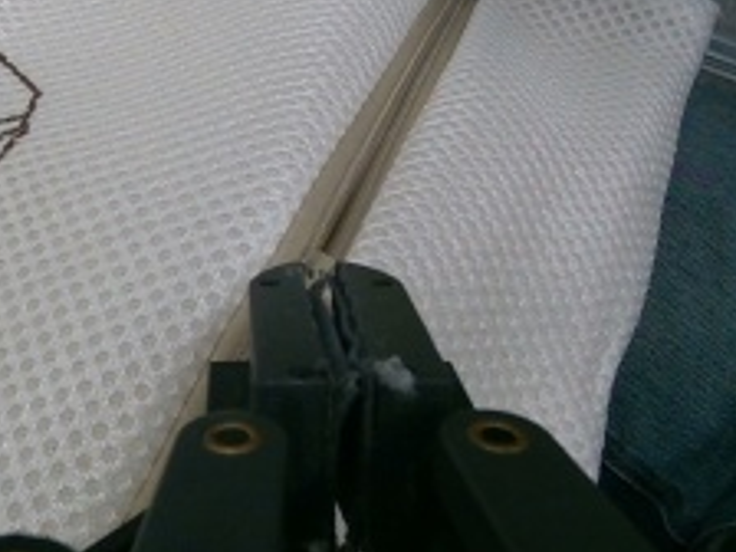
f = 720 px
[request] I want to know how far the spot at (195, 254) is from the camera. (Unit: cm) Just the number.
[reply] 15
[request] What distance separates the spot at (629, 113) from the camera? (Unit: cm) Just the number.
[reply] 20
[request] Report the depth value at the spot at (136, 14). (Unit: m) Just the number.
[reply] 0.19
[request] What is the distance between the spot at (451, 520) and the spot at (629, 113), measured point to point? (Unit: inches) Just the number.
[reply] 6
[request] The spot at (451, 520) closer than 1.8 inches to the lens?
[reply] no
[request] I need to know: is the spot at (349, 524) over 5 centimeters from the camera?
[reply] yes
